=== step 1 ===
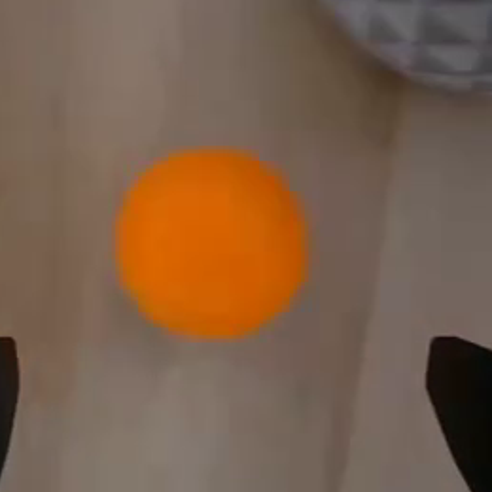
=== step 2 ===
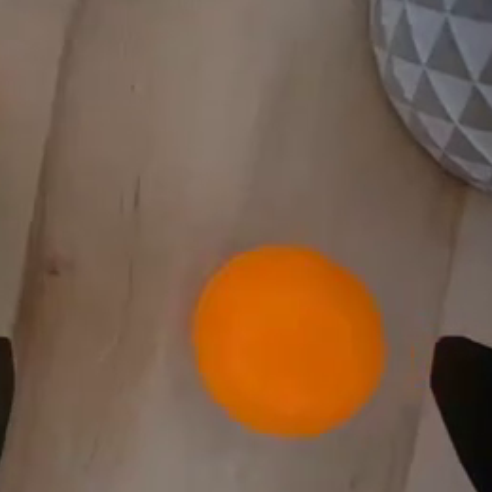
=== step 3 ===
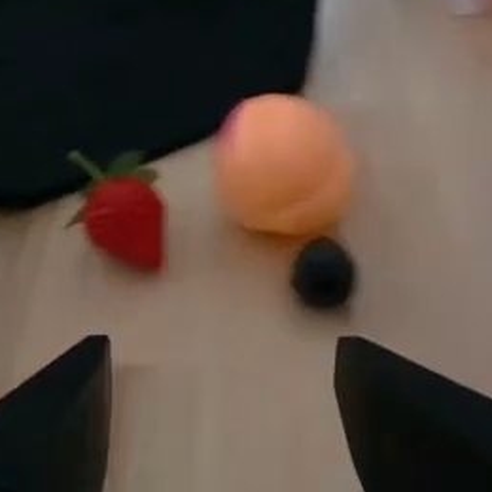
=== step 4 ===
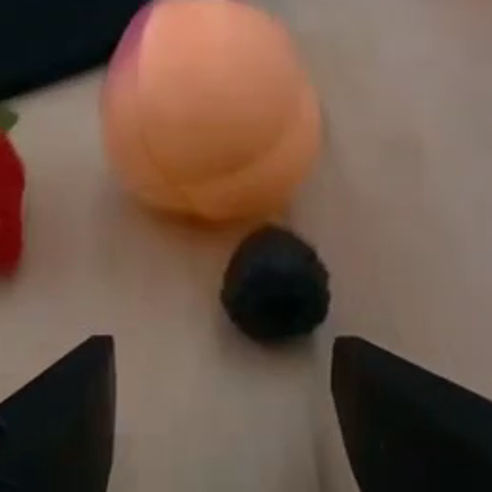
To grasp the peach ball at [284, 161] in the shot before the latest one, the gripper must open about 50 mm.
